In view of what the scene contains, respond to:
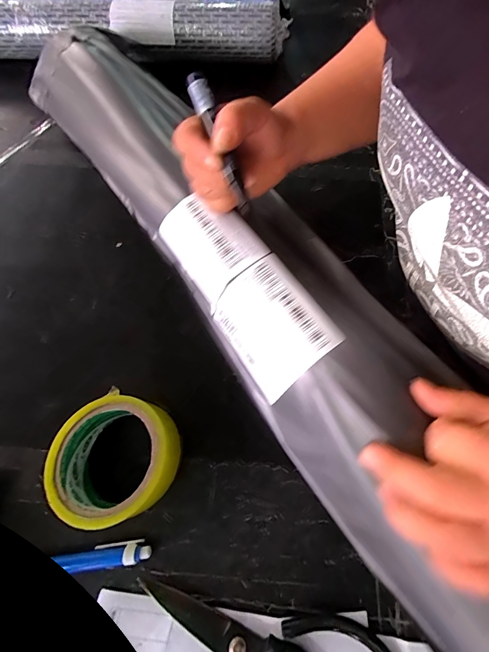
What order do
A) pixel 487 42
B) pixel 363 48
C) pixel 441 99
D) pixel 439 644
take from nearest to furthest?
pixel 487 42
pixel 441 99
pixel 439 644
pixel 363 48

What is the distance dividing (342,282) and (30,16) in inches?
25.56

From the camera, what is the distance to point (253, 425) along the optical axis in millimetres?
343

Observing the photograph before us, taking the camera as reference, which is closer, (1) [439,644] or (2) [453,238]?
(2) [453,238]

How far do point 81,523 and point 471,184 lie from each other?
0.361 m

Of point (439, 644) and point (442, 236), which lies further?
point (439, 644)

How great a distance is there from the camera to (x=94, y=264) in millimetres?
430

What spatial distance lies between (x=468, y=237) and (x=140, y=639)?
0.379 meters

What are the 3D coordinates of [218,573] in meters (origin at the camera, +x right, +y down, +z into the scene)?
(-0.018, 0.197, 0.315)

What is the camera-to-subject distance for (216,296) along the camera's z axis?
31.5cm

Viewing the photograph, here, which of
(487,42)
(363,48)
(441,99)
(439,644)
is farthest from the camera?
(363,48)

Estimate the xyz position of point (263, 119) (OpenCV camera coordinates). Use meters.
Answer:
(0.016, -0.169, 0.249)

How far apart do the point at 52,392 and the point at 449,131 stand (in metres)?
0.422

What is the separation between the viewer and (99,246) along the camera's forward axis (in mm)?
440

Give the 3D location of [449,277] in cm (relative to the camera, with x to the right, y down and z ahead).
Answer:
(13.4, -3.3, 20.3)

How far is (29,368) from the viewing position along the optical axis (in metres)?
0.399

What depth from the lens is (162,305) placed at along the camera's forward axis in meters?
0.402

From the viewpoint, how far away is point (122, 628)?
12.42 inches

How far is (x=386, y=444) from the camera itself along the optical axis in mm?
233

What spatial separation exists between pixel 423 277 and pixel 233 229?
177 millimetres

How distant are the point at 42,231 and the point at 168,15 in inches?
14.89

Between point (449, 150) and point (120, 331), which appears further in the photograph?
point (120, 331)

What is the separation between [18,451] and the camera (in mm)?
371
